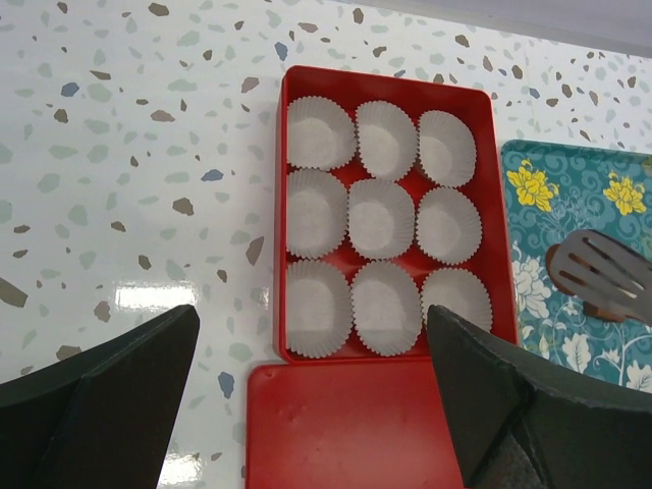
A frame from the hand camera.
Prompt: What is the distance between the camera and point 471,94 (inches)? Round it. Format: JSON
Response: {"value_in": 15}

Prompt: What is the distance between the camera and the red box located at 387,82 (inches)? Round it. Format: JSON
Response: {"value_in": 14}

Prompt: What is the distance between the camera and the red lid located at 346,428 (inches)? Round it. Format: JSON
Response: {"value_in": 14}

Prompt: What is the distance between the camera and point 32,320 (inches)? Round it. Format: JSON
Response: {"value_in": 12}

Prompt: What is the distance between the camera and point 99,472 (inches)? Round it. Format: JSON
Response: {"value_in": 3}

